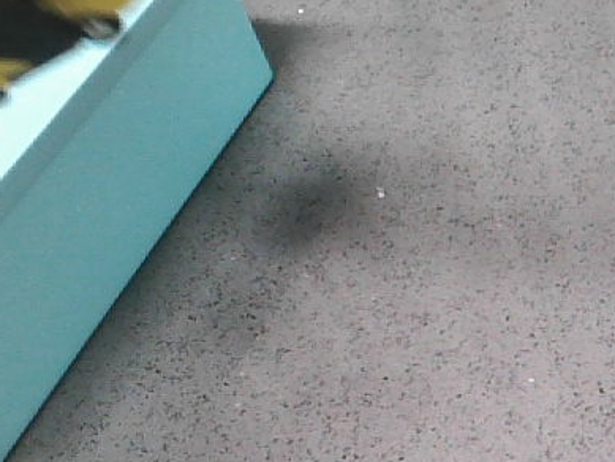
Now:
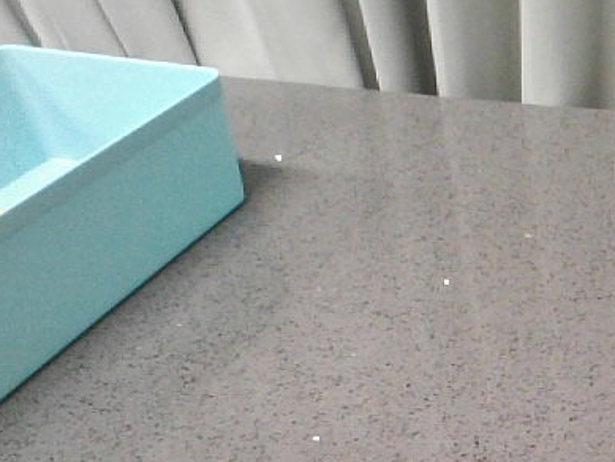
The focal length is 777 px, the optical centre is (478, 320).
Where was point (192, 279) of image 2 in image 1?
[234, 195]
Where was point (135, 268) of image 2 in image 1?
[168, 194]
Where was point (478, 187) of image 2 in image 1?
[549, 23]
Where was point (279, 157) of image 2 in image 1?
[301, 10]
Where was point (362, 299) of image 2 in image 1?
[434, 203]
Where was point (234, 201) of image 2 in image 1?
[261, 83]
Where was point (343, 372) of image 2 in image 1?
[429, 306]
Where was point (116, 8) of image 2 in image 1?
out of view
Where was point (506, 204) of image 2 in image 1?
[589, 45]
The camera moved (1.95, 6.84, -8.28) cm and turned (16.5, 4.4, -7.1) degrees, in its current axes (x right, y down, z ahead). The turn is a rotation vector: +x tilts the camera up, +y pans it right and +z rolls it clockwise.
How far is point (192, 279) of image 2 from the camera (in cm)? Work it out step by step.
Same point in image 1: (234, 195)
Lens distortion: small
Corrected for the turn = (234, 195) rotated by (-16.5, -4.4, 7.1) degrees = (173, 386)
Parallax in y = 386 − 279 = 107 px
Pixels from centre = 386 − 320 = 66 px
Depth = (focal length × move down − pixels from centre × move ahead) ÷ parallax = (777 × 6.84 − 66 × (-8.28)) ÷ 107 = (5314.68 − (-546.48)) ÷ 107 = 5861.16 ÷ 107 = 54.8 cm
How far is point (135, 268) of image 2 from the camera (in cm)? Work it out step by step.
Same point in image 1: (168, 194)
Lens distortion: small
Corrected for the turn = (168, 194) rotated by (-16.5, -4.4, 7.1) degrees = (105, 376)
Parallax in y = 376 − 268 = 108 px
Pixels from centre = 376 − 320 = 56 px
Depth = (focal length × move down − pixels from centre × move ahead) ÷ parallax = (777 × 6.84 − 56 × (-8.28)) ÷ 108 = (5314.68 − (-463.68)) ÷ 108 = 5778.36 ÷ 108 = 53.5 cm
